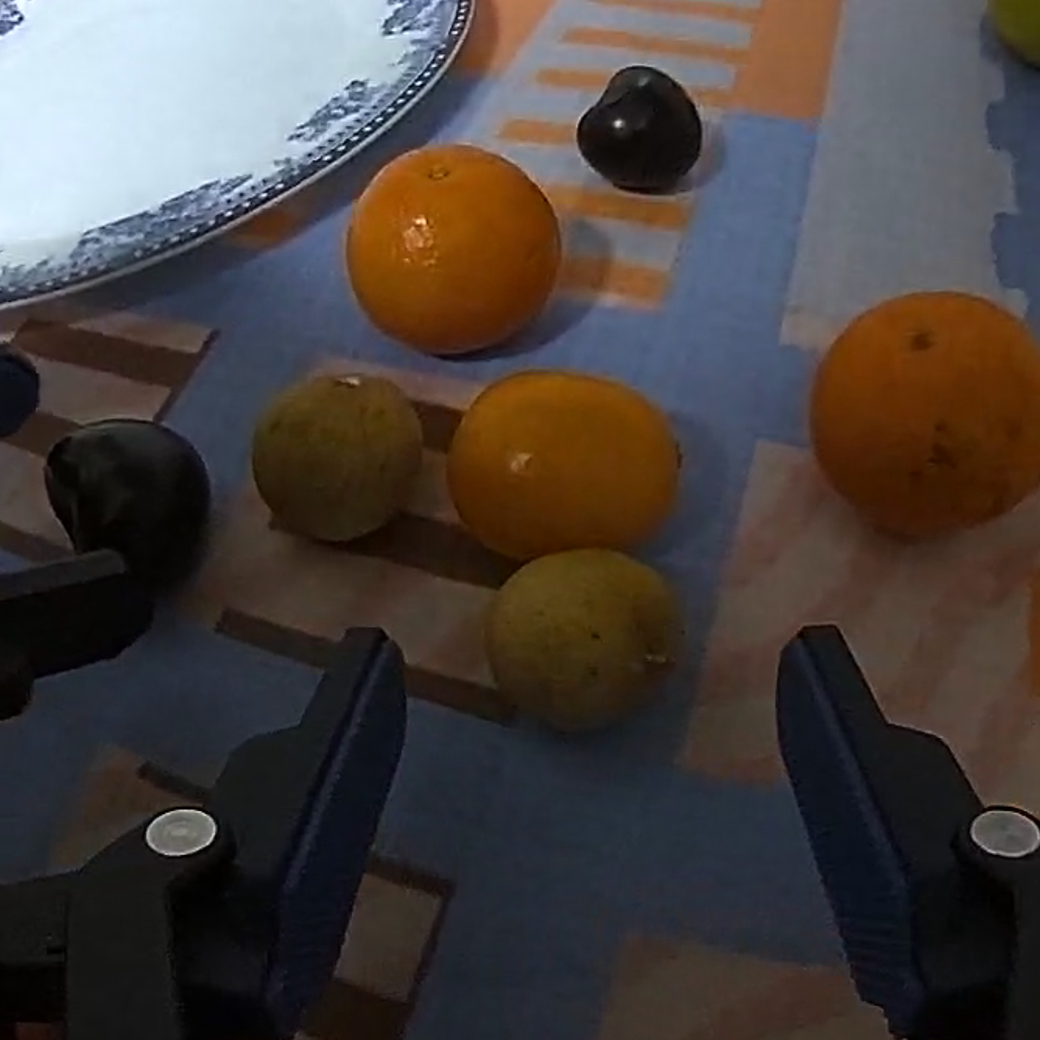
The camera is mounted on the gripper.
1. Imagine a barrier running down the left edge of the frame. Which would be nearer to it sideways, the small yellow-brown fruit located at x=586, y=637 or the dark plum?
the dark plum
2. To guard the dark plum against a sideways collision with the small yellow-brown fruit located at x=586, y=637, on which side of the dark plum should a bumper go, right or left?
right
